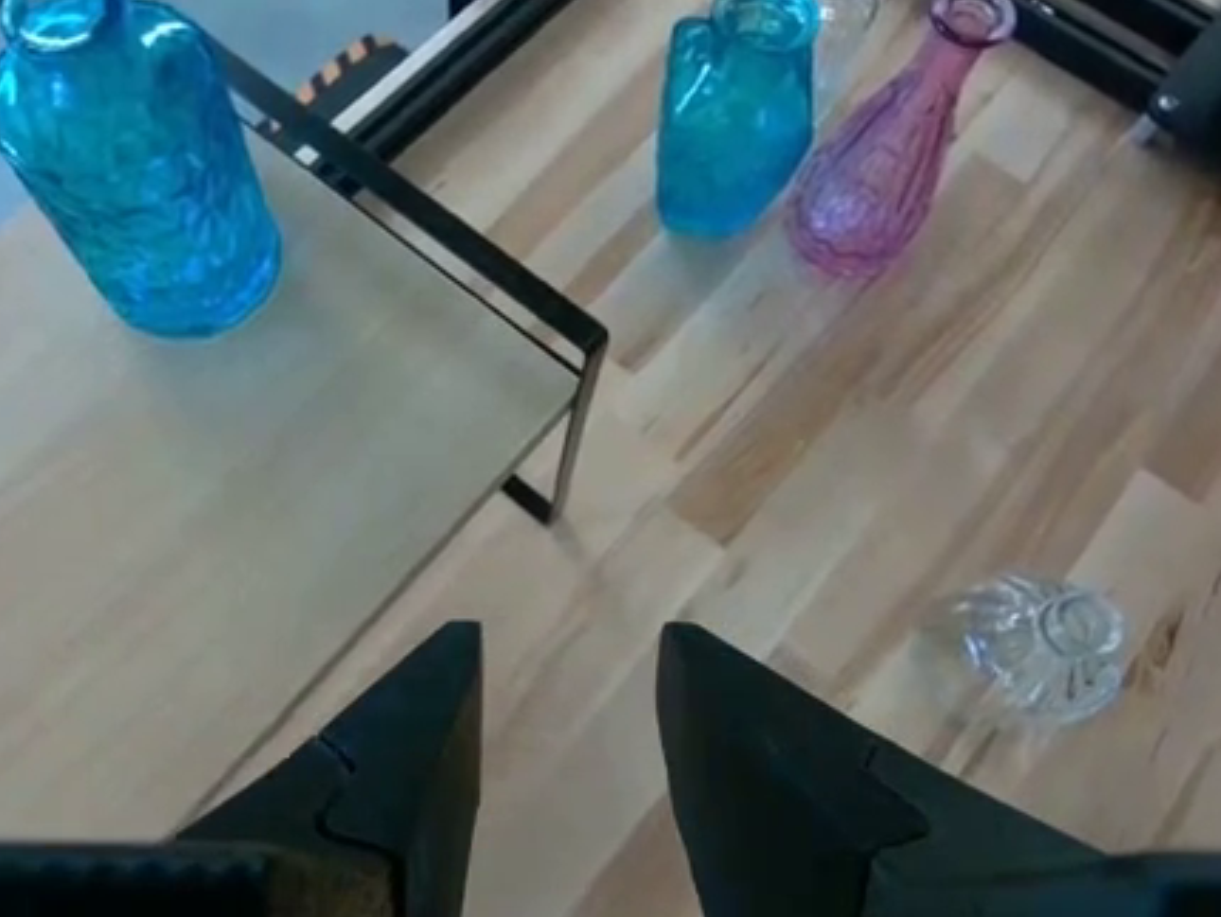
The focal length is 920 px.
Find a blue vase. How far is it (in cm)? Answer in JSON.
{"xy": [106, 95], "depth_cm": 23.6}
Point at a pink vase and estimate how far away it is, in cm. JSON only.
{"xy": [864, 194], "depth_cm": 45.3}
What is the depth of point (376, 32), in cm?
165.4
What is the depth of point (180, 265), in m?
0.289
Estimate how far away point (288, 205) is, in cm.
32.8
